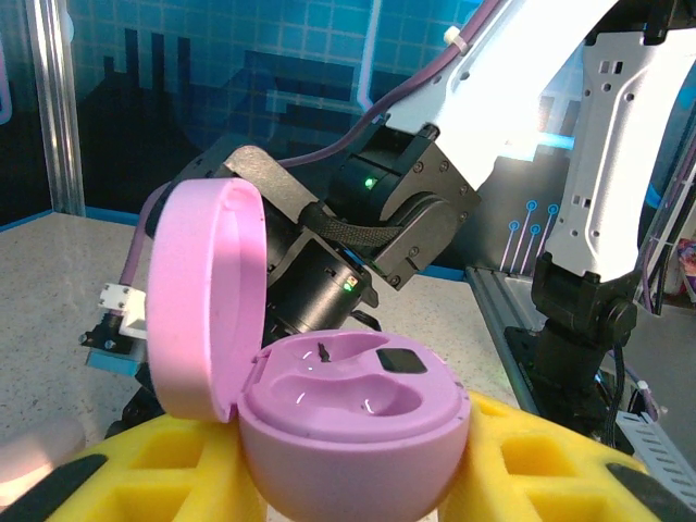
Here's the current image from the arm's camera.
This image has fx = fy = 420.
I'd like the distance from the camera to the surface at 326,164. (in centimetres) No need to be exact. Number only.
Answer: 71
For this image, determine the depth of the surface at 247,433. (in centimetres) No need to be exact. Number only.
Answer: 6
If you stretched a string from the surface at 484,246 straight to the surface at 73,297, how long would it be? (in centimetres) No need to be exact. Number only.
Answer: 61
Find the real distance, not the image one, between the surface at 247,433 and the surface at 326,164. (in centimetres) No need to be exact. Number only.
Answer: 68
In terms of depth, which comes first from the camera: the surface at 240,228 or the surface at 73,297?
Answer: surface at 240,228
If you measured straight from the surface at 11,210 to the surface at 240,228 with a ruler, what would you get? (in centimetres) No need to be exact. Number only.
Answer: 78
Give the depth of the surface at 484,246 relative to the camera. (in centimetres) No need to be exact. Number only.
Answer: 74
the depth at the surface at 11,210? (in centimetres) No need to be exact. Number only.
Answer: 67
